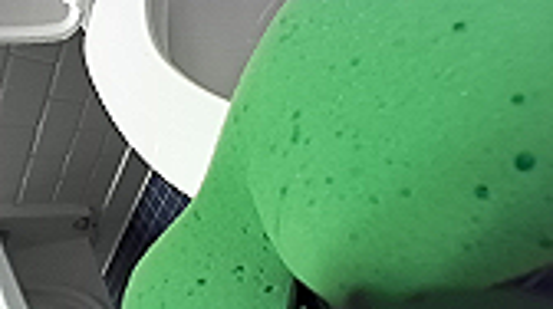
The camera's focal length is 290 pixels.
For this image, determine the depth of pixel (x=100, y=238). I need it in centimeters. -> Its depth is about 100.1 cm.
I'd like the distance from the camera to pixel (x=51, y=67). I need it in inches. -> 24.0 in, roughly.
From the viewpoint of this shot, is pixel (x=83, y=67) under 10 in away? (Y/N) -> N
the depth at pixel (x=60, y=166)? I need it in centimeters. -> Looks like 75.0 cm.
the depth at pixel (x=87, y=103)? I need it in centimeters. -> I'd estimate 70.3 cm.
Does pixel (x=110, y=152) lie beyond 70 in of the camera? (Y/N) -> N
